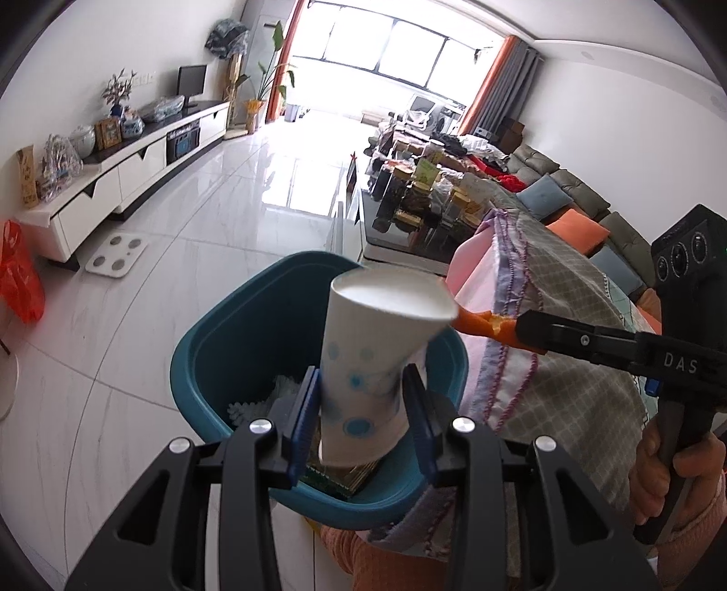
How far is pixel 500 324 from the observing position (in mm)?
140

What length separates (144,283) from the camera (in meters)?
0.882

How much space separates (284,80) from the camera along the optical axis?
239.6cm

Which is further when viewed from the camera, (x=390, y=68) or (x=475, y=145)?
(x=390, y=68)

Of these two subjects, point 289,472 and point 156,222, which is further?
point 156,222

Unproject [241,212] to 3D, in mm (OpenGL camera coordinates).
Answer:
(-690, 504, -1404)

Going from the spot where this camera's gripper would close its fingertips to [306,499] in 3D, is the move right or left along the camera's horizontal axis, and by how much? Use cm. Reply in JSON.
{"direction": "left", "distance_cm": 3.1}

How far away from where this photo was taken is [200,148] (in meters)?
1.673

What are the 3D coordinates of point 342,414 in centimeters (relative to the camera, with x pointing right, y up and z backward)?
(-0.9, -4.7, -11.1)

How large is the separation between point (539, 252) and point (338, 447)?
28.0 centimetres

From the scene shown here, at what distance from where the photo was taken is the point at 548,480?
0.050 m

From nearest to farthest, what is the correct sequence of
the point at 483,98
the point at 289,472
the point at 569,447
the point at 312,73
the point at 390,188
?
1. the point at 289,472
2. the point at 569,447
3. the point at 390,188
4. the point at 483,98
5. the point at 312,73

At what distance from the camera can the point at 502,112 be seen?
2642 mm

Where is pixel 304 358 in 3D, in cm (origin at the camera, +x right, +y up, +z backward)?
(-7.1, -6.4, -31.5)

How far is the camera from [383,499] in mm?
147

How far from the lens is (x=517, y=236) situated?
0.307 metres

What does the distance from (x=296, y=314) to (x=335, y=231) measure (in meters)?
1.331

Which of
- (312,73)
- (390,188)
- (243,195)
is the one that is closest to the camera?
(390,188)

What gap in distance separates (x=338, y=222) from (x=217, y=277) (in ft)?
2.658

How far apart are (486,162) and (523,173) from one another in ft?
1.266

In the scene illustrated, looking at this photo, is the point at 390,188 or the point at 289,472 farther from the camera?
the point at 390,188

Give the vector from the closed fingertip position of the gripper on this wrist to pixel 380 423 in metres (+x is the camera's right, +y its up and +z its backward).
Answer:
(0.007, -0.020, 0.012)

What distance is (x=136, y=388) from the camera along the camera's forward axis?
2.051 ft

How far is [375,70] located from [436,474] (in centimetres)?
502.9

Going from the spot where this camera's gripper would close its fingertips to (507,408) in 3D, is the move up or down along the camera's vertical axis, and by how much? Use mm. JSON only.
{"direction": "down", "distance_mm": 24}

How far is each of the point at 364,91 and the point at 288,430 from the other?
4.832 meters

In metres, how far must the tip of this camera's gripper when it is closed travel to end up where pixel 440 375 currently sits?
0.125
